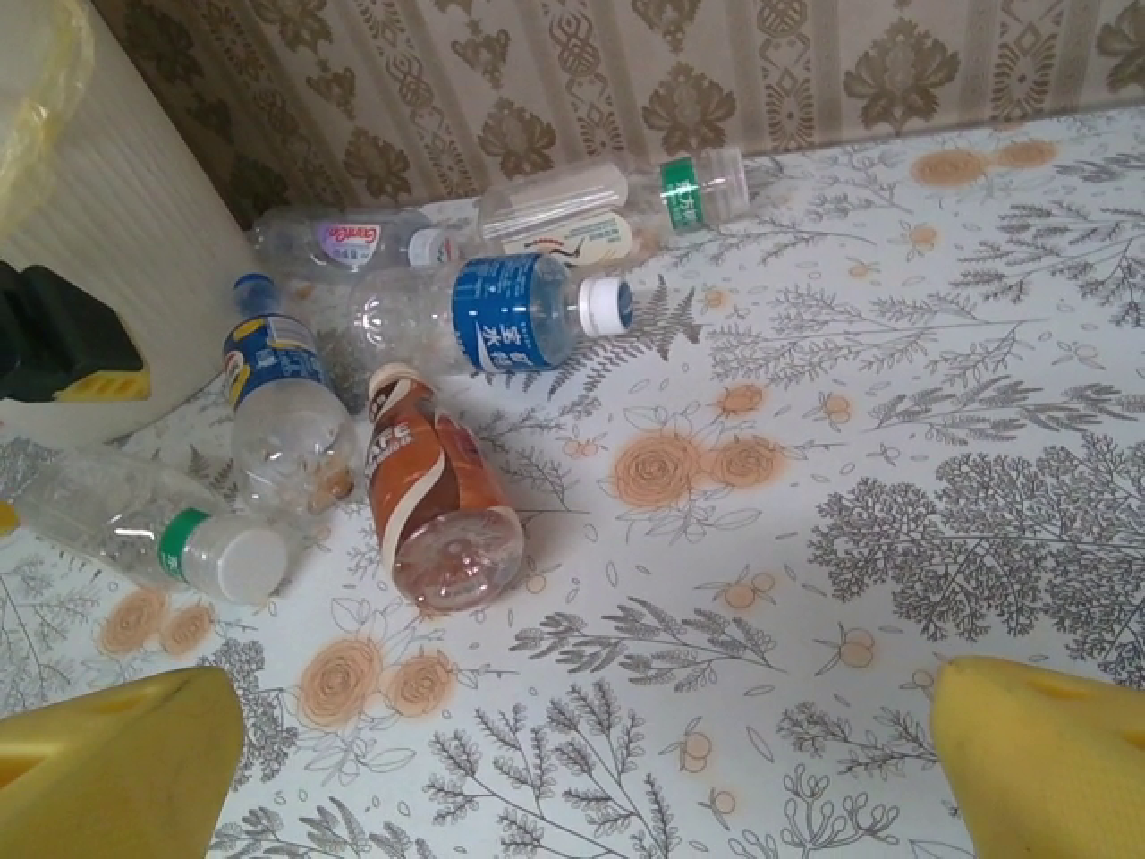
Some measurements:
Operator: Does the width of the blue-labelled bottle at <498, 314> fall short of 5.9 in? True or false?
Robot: True.
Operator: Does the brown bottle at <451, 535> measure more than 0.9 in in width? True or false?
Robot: True.
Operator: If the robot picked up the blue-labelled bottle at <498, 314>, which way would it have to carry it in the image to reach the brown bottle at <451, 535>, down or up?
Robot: down
